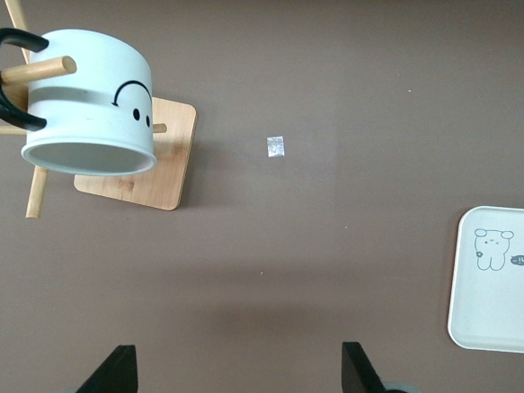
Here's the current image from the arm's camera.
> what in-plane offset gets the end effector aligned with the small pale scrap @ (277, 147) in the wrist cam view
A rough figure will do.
right: 3 centimeters and up: 14 centimeters
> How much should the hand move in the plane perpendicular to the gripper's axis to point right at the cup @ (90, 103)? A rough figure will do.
left: 11 centimeters and up: 13 centimeters
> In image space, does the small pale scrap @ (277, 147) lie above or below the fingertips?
above
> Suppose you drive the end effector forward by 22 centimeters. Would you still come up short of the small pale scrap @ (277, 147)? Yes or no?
yes
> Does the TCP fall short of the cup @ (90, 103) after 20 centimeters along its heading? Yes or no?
no
